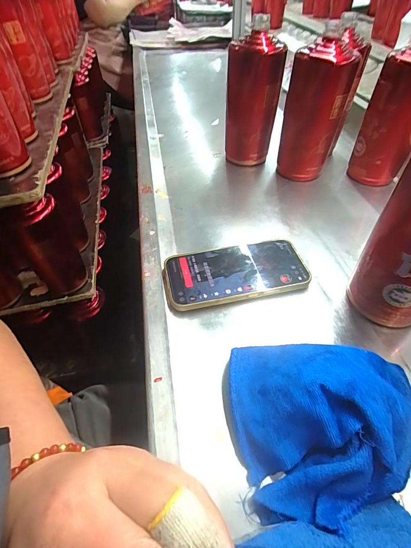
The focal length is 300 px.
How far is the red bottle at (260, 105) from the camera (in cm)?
50.1
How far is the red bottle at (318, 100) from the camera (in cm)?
45.2
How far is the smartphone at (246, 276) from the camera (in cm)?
34.4
